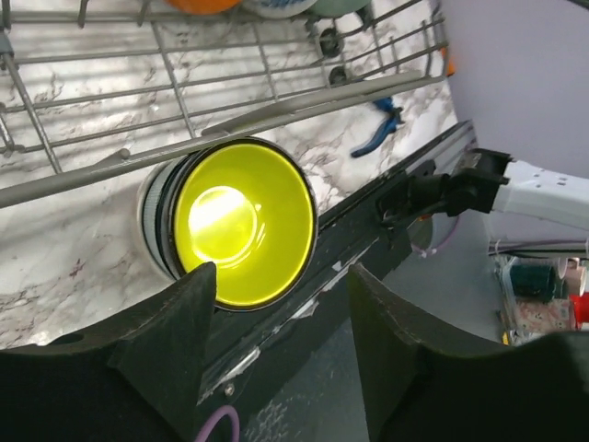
Figure out whether pixel [125, 207] or pixel [108, 362] is nearer the camera.
pixel [108, 362]

How much distance separates the camera from pixel [335, 121] in centimetres? Round it.
49

From where the camera sits, does pixel [54, 37] lie nearer than pixel [408, 343]?
No

Estimate how far from the lens pixel [100, 221] is. (in centimetres) Round it.
29

what is distance of pixel [467, 226] to the camera
(in centimetres) Round it.
76

